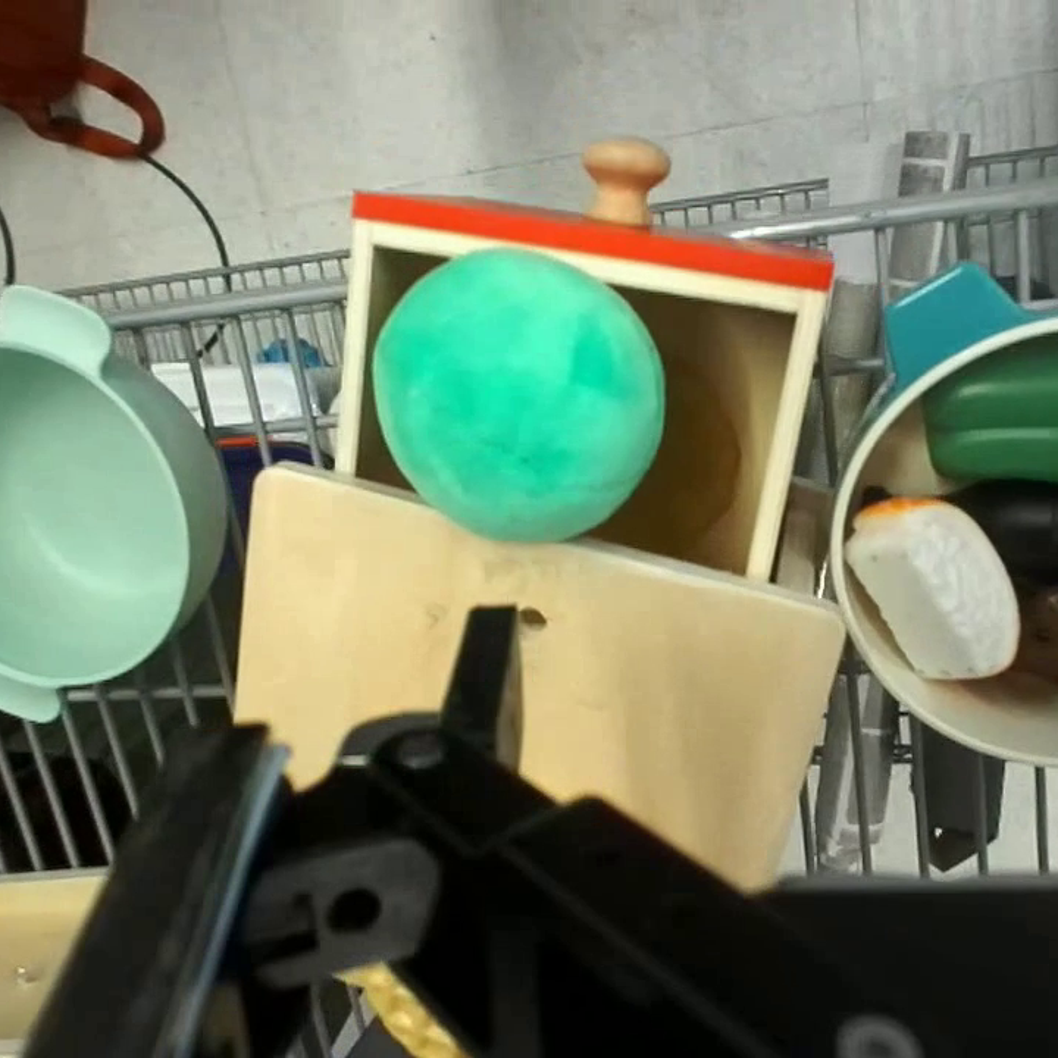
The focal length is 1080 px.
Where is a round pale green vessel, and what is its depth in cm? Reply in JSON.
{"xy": [517, 376], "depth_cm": 21.8}
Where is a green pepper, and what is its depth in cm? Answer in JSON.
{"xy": [1033, 416], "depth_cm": 29.3}
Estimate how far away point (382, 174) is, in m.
1.064
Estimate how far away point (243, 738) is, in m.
0.116
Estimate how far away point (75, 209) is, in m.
1.139
